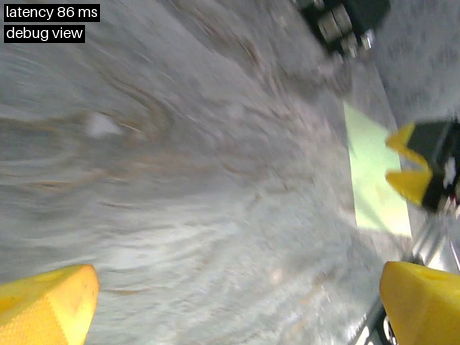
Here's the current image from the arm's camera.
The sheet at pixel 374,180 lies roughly 0.431m from the fingertips.
